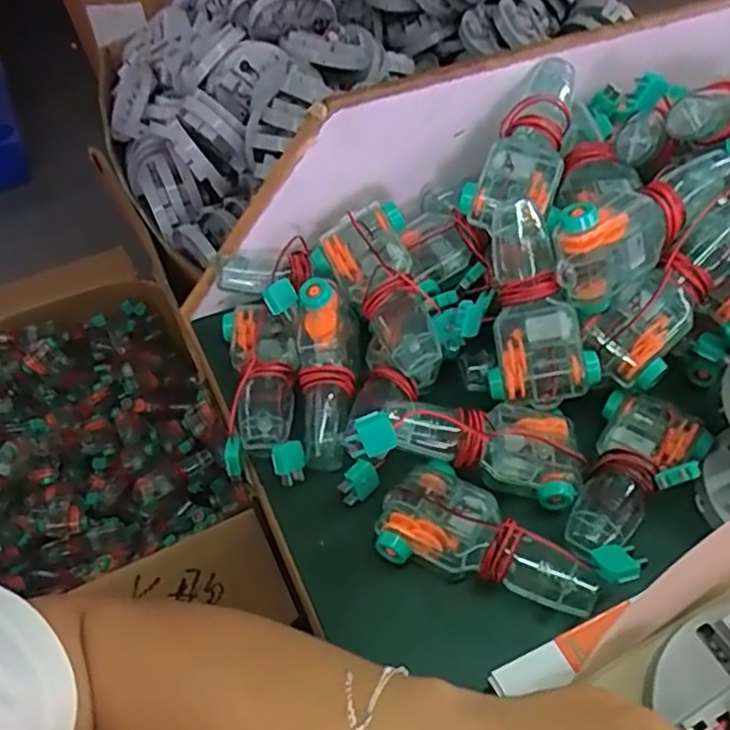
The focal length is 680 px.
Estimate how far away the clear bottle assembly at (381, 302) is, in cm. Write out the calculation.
Edge pixels: (342, 220), (428, 388)
True span ≈ 12.6 cm
Span in pixels = √((428 − 342)² + (388 − 220)²) = 189 px
Distance = focal length × true span / span in pixels = 680 × 12.6 / 189 = 45.3 cm
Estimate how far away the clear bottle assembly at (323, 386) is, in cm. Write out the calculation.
Edge pixels: (327, 278), (327, 472)
True span ≈ 12.8 cm
Span in pixels = 472 − 278 = 194 px
Distance = focal length × true span / span in pixels = 680 × 12.8 / 194 = 44.9 cm
